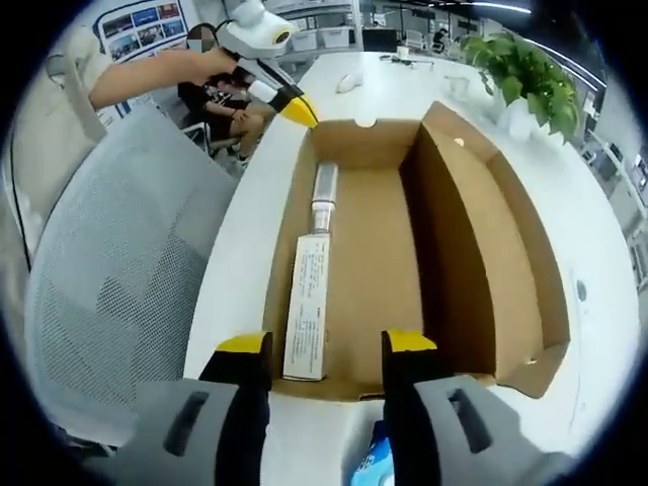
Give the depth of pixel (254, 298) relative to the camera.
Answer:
22.8 centimetres
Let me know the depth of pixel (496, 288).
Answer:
11.4 centimetres
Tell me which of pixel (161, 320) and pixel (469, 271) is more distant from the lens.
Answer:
pixel (161, 320)
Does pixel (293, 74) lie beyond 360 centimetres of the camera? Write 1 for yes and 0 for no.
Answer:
0
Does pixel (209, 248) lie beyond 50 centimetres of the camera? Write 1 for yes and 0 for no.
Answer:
0
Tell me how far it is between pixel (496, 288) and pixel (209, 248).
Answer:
35.0 centimetres
